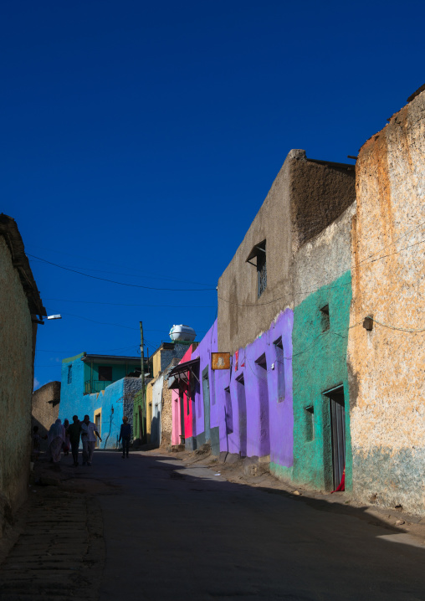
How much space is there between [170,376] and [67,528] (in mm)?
19666

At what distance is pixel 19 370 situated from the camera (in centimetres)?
912

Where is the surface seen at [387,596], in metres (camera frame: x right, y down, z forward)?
(1.32, 2.23, 4.77)

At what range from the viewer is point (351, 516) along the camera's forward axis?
8.72 meters

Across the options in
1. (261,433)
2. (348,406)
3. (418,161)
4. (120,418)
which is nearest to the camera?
(418,161)

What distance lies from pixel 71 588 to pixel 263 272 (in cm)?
1214

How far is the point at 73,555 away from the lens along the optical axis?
5.79 m

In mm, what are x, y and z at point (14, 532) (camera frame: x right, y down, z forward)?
(-2088, 2450, 6680)

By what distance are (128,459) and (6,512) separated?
613 inches

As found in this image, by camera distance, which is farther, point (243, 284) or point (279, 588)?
point (243, 284)

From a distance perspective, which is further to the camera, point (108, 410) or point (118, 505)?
point (108, 410)

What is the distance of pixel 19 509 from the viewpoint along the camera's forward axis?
834cm

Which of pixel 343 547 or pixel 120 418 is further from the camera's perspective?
pixel 120 418

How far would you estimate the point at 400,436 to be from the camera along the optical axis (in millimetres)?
8555

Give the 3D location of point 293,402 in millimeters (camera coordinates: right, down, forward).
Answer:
(1669, 2102, 13086)

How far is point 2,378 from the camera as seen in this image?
287 inches

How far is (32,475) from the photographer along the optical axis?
39.4 ft

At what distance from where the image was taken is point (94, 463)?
1931 cm

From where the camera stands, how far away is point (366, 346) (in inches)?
380

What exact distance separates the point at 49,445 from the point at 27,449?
6435mm

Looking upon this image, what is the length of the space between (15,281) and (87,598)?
15.3 ft

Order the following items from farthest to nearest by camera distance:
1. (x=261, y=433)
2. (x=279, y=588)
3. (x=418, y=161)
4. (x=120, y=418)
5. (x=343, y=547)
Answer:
(x=120, y=418), (x=261, y=433), (x=418, y=161), (x=343, y=547), (x=279, y=588)

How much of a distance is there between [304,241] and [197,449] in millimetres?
13639
